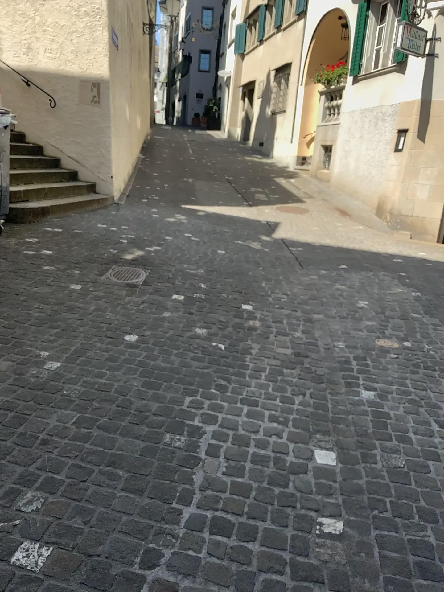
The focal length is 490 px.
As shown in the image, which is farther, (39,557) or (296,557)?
(296,557)

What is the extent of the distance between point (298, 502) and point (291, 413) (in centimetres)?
66

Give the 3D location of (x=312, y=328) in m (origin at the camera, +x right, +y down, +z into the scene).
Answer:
(0.69, 0.27, 3.83)

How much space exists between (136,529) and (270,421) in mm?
948

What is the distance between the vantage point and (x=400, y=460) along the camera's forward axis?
2.29 metres

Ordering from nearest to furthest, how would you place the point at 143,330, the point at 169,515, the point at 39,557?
the point at 39,557 → the point at 169,515 → the point at 143,330

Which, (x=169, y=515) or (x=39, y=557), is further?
(x=169, y=515)

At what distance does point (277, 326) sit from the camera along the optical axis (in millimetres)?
3801

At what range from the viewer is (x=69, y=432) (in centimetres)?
221

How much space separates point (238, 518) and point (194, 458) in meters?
0.38

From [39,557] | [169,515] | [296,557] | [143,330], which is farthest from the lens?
[143,330]

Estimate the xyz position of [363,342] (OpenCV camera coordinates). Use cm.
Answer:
(103, 35, 364)

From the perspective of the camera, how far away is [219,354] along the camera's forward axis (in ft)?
10.4

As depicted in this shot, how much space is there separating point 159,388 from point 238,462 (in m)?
0.70

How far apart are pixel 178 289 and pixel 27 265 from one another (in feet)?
4.62

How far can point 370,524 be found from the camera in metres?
1.88

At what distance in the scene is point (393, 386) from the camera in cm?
299

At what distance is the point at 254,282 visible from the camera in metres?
4.85

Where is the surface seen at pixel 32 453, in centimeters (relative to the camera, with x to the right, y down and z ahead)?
(-79, 66, 206)

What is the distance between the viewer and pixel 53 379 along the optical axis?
8.63 feet

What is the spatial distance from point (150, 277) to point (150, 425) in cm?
238

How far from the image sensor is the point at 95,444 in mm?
2158
